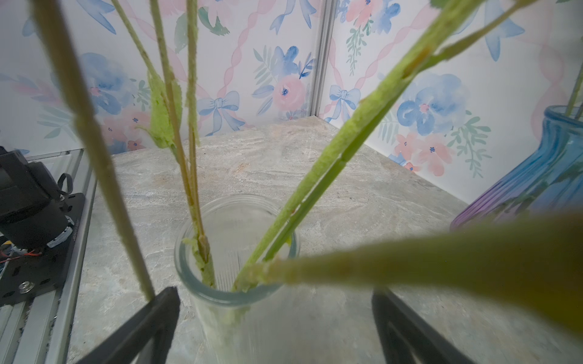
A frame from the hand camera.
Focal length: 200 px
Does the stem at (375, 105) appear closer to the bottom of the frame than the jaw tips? no
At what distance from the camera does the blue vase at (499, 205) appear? 12.4 inches
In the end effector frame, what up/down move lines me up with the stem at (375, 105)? 3.1 inches up
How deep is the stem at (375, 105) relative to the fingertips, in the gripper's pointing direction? 0.4 inches
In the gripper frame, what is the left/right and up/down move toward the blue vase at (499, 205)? 13.7 inches right, then 3.3 inches down
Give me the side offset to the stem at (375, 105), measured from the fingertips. 1.4 inches right
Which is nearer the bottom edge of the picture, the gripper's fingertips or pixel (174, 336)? pixel (174, 336)
